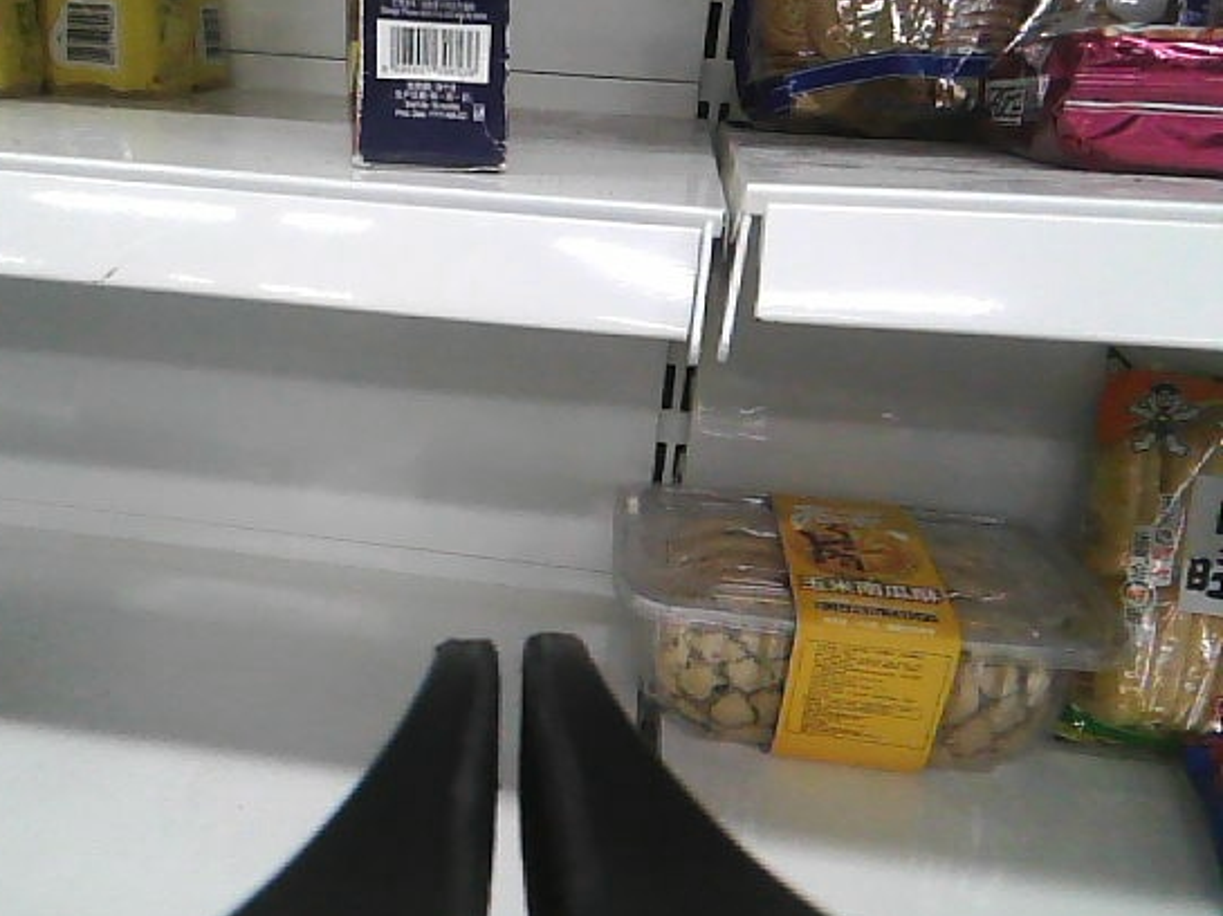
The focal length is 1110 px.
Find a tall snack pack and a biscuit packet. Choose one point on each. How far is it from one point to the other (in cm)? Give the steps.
Tall snack pack: at (117, 19), depth ≈ 50.5 cm
Biscuit packet: at (871, 39), depth ≈ 47.8 cm
Difference across the image ≈ 33.1 cm
Depth difference = 50.5 - 47.8 = 2.7 cm
Straight-line distance = sqrt(difference across the image^2 + depth difference^2) = sqrt(33.1^2 + 2.7^2) = 33.2 cm
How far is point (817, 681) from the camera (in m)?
0.526
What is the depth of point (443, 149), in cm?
32.3
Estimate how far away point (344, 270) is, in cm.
29.3
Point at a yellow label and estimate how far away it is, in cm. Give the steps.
Position in the image: (876, 634)
Edge pixels: (798, 632), (960, 634)
Size in pixels = sqrt((960 - 798)^2 + (634 - 632)^2) = 162 px
Real size ≈ 7.1 cm
Distance = focal length * real size / size in pixels = 1110 * 7.1 / 162 = 48.6 cm
